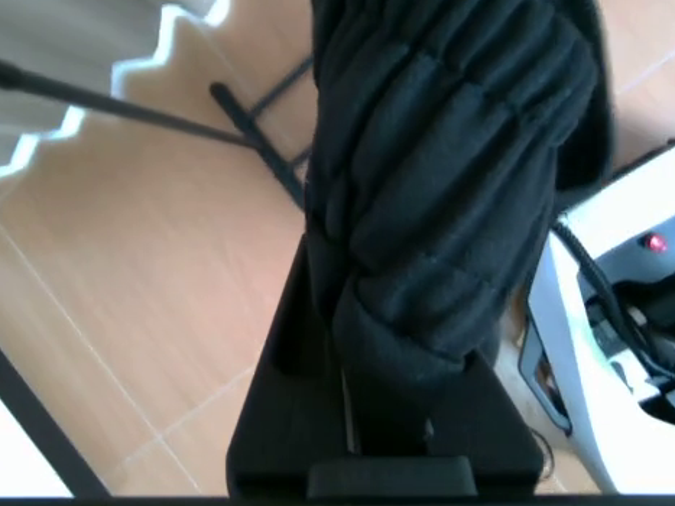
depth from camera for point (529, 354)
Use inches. ~35.4 in.
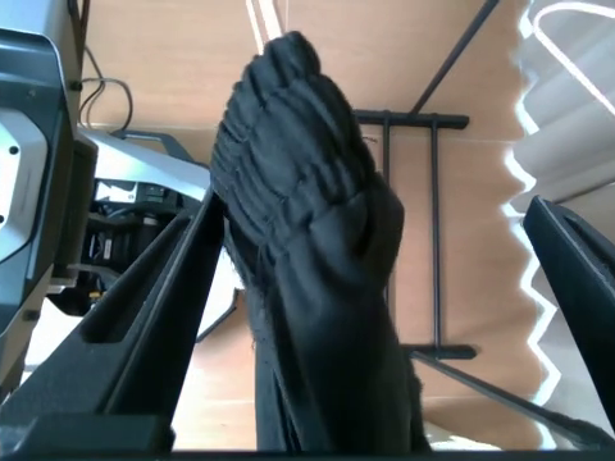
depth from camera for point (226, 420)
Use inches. ~49.6 in.
